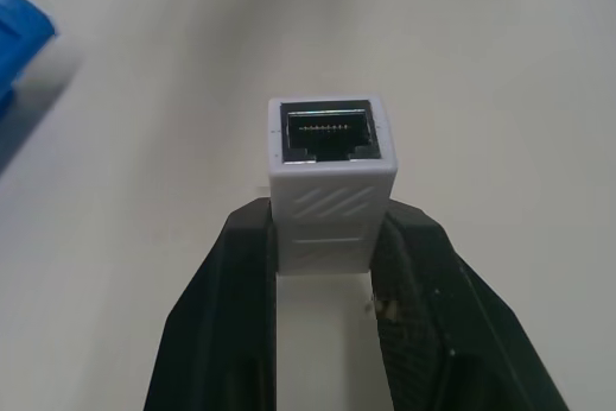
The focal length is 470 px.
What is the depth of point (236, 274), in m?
0.070
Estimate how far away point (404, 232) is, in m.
0.079
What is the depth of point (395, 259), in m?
0.076
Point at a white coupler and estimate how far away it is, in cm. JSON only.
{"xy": [328, 179], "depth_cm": 7.7}
